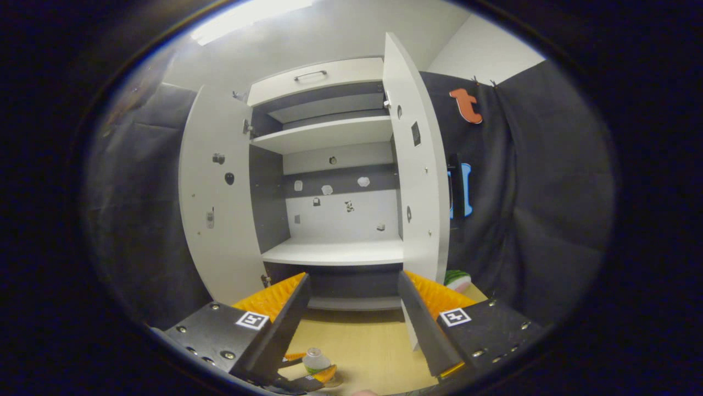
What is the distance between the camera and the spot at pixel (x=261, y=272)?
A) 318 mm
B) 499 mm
B
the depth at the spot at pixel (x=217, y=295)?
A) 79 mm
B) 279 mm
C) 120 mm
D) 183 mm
B
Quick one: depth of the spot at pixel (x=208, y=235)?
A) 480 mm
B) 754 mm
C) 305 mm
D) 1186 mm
C
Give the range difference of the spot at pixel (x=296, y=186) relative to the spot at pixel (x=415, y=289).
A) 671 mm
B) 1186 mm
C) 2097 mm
A
